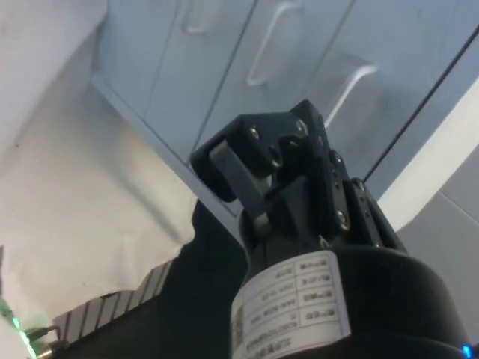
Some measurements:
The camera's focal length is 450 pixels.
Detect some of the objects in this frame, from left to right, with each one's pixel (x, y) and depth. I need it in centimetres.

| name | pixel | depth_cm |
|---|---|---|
| white cloth | [37, 37] | 44.6 |
| white cloth | [87, 208] | 70.0 |
| gray drawer cabinet | [205, 34] | 41.2 |
| gray drawer cabinet | [387, 56] | 30.0 |

